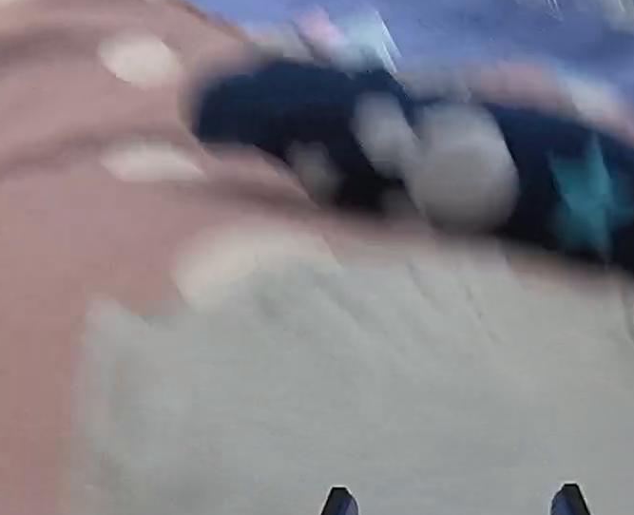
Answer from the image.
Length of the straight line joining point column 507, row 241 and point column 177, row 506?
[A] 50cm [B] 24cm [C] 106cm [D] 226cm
B
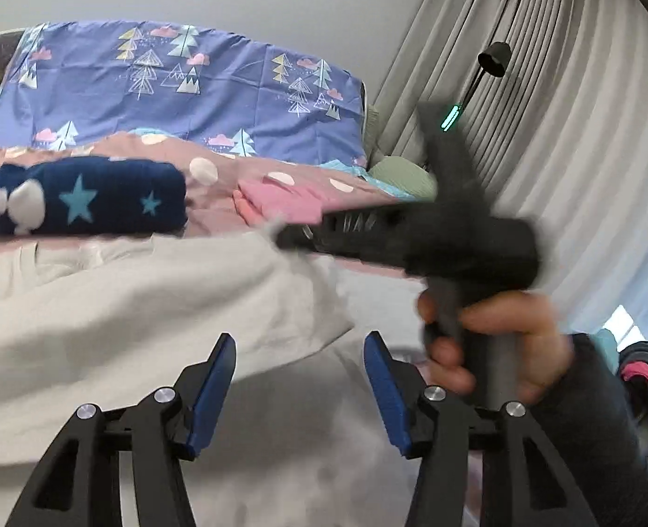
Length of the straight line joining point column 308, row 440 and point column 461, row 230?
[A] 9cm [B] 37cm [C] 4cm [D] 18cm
D
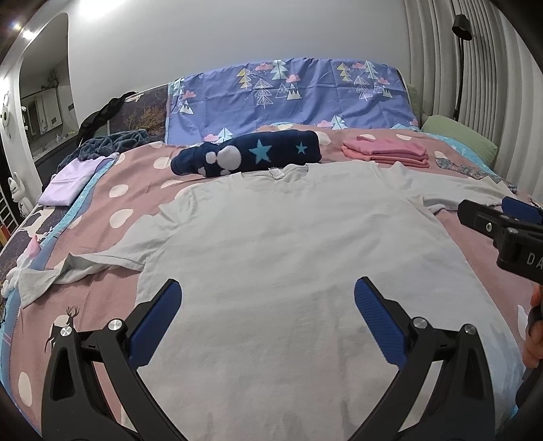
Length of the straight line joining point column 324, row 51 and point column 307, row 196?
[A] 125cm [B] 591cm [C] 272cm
A
